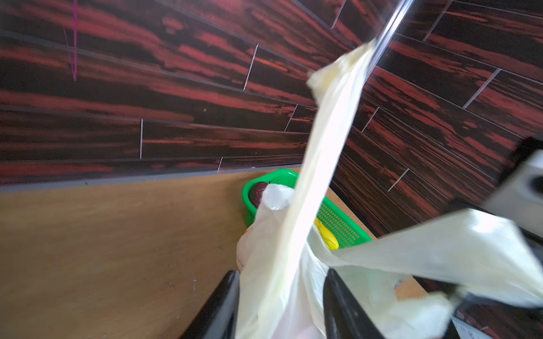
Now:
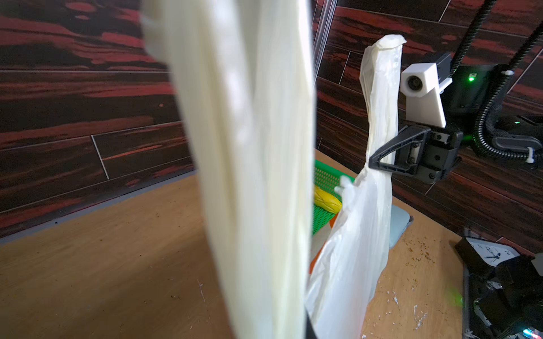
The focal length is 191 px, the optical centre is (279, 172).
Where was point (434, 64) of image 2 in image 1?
moved
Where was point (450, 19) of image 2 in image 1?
[474, 109]
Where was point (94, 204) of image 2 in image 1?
[121, 176]
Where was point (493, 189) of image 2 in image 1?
hidden
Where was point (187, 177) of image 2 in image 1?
[204, 175]
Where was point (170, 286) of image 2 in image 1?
[168, 273]
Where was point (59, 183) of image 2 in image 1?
[102, 150]
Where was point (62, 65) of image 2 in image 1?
[142, 61]
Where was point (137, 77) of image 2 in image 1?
[194, 84]
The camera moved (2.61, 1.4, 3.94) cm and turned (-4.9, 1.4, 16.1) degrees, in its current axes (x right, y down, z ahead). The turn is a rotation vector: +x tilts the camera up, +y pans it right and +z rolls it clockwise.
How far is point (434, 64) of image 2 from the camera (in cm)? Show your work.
In image 1: it moved, so can't triangulate
Estimated depth ≈ 22.3 cm
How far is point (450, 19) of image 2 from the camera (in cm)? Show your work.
In image 1: (474, 109)
Lens distortion: small, but non-square pixels can throw off triangulation
Estimated depth ≈ 51.1 cm
